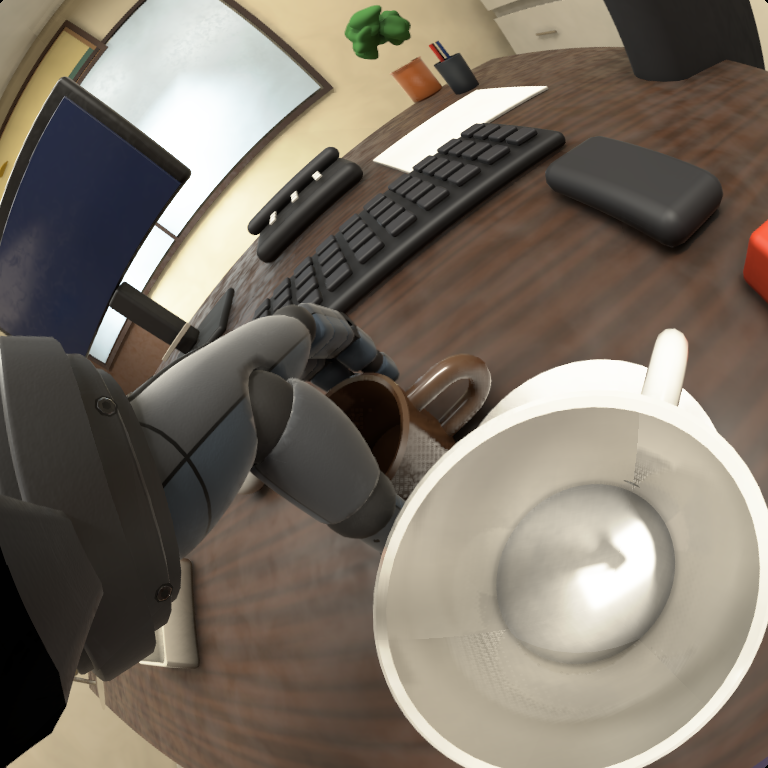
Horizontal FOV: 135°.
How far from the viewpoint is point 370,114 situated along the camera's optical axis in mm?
1397

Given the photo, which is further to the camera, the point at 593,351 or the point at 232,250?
the point at 232,250

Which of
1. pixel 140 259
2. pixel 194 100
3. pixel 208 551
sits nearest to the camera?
pixel 208 551

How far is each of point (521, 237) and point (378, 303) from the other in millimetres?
134

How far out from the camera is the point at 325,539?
0.195m

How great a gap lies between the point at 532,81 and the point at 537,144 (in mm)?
354

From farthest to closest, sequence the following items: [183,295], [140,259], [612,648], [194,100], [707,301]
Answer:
[183,295]
[140,259]
[194,100]
[707,301]
[612,648]

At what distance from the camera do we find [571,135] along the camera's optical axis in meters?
0.229

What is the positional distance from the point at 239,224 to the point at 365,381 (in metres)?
1.953

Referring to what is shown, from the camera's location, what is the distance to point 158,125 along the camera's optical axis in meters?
1.051

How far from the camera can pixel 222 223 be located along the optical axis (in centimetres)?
160.1

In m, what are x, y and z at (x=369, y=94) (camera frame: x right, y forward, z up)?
(-0.081, 1.308, 1.611)

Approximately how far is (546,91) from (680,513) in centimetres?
56.5

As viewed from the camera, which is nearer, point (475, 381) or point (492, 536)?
point (492, 536)

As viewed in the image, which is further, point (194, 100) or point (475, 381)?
point (194, 100)

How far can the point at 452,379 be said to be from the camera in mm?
137

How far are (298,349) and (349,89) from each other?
6.529ft

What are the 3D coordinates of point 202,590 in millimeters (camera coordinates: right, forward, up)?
(-188, 254, -214)

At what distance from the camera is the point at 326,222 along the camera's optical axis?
1.640 ft

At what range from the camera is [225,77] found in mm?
1008

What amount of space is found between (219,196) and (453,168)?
70.69 inches

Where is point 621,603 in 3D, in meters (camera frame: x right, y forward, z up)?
(0.092, 0.082, -0.085)

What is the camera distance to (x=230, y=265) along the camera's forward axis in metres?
1.796
